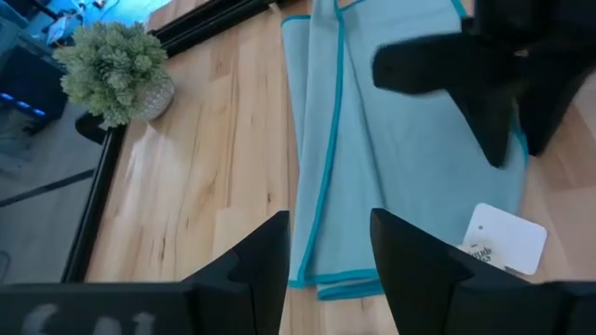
In the camera's view, which direction should the gripper travel to get farther from the plant, left or right?
right
To push the plant toward the gripper, which side of it should your hand go on, left or right, as seen from the camera?
left
